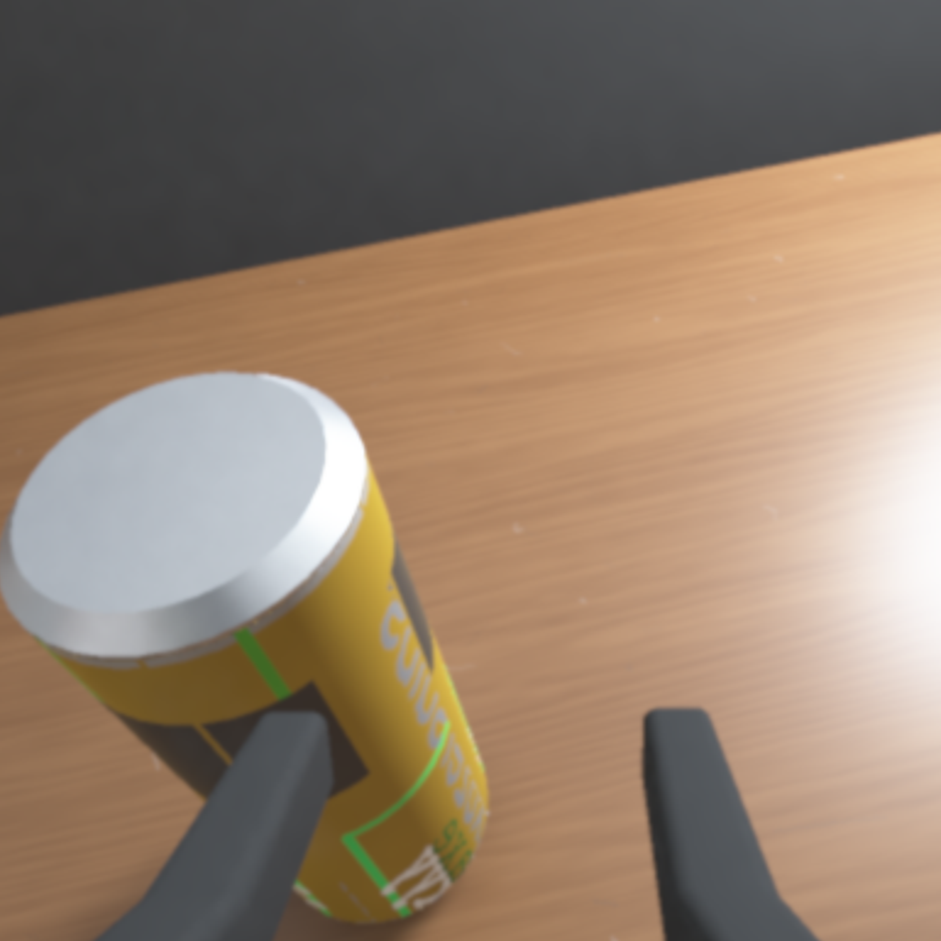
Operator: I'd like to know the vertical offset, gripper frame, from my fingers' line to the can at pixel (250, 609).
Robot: Up by 0.012 metres.
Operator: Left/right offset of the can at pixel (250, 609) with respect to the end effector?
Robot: Left by 0.032 metres.
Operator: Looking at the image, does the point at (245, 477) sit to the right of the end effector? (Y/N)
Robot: N.
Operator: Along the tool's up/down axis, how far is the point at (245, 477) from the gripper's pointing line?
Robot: Up by 0.024 metres.
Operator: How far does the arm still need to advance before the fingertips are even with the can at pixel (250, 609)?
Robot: About 0.014 metres.
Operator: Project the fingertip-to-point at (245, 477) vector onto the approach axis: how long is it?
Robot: About 0.030 metres.
